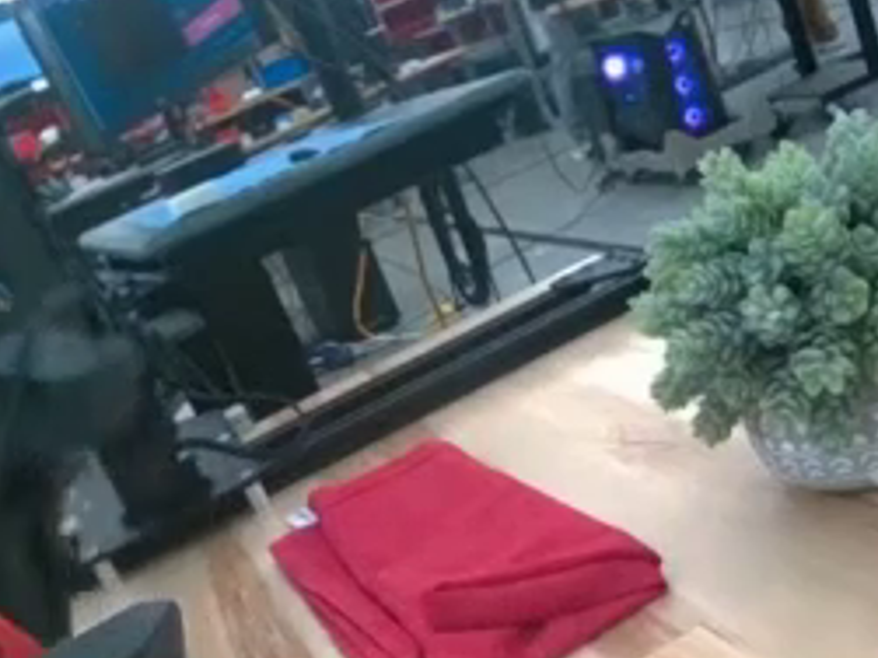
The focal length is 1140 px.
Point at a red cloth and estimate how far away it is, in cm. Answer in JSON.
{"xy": [477, 582], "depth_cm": 46.8}
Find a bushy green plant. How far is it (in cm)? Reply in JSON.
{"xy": [827, 267], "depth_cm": 40.5}
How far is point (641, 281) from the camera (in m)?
0.834
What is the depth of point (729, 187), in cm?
45.0
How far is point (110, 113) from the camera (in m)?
1.403
